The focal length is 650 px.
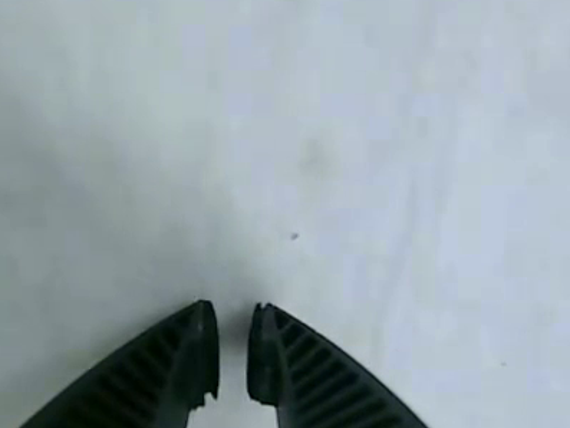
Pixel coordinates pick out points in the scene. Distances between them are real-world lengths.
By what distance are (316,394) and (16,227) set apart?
0.07 m

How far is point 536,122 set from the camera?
0.526 feet

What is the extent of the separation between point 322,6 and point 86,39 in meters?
0.05

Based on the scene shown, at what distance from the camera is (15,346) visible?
5.31 inches

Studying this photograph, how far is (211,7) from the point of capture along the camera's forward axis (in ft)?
0.44

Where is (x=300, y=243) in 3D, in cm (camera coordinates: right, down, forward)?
(0.4, 0.7, 14.8)

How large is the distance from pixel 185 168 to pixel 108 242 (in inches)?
0.89

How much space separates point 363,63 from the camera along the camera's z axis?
145 millimetres

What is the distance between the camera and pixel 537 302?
0.17 m

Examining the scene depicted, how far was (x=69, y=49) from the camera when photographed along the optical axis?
12.9 centimetres

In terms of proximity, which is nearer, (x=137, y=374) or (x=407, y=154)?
(x=137, y=374)

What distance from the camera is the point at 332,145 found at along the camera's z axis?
146 mm

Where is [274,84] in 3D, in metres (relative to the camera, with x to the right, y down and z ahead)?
(-0.002, -0.028, 0.140)

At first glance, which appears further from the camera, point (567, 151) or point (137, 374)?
point (567, 151)

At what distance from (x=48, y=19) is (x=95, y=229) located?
0.04m

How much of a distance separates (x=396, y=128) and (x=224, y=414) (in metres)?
0.08

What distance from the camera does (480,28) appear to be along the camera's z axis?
0.15 meters

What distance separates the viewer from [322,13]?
141 millimetres

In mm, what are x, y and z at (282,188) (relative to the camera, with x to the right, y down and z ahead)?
(-1, -6, 145)
